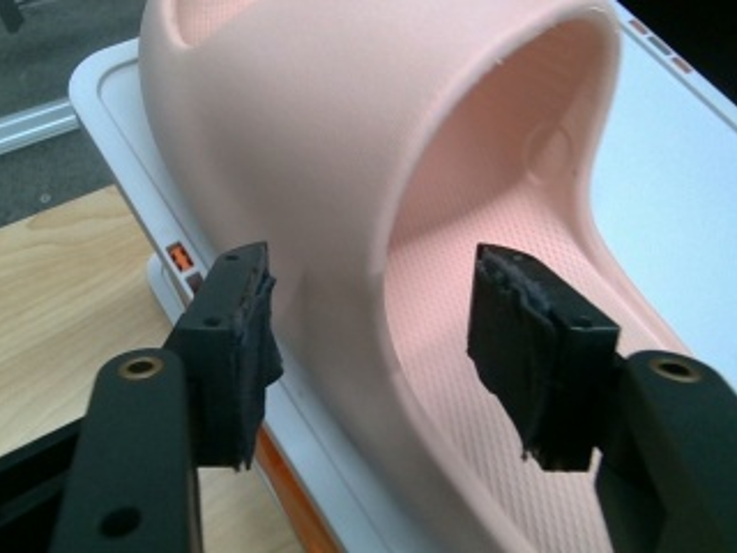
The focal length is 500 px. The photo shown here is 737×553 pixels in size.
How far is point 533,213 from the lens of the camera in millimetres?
172

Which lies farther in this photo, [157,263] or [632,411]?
[157,263]

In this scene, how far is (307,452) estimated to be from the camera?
0.445ft

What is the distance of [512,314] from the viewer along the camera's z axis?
9.1cm

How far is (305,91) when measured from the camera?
11.1cm

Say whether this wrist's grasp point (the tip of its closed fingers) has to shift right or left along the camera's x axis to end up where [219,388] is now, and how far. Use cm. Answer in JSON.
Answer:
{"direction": "left", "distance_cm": 2.2}

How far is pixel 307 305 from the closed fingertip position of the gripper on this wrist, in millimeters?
16

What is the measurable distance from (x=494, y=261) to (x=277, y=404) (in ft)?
0.243

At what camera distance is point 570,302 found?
0.083 meters

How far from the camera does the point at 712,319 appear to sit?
186 mm

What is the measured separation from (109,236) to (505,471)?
0.296 metres

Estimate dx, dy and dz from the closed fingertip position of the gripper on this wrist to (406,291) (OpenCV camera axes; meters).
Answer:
(0.012, 0.003, 0.046)

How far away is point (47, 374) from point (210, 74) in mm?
244

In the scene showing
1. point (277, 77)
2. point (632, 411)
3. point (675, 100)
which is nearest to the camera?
point (632, 411)

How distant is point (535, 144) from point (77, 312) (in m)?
0.277

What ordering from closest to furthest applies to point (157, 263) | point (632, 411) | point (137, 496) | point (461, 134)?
1. point (137, 496)
2. point (632, 411)
3. point (461, 134)
4. point (157, 263)

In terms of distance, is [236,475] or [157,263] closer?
[236,475]

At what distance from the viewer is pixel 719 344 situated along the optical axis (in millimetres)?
183

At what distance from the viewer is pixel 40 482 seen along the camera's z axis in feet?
0.205

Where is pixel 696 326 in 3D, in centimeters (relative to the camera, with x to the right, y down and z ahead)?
(11.3, 1.7, 18.4)

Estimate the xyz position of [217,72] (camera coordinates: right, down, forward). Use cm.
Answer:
(-3.7, -5.0, 12.0)

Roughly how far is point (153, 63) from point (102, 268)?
0.209 metres

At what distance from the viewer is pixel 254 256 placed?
9.6cm

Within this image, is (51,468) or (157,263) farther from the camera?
(157,263)

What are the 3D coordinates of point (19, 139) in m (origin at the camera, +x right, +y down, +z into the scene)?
(-0.761, -0.300, 1.019)

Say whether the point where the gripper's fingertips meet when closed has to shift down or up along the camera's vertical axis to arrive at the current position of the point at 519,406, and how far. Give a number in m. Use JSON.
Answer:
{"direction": "down", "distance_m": 0.021}

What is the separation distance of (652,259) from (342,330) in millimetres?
138
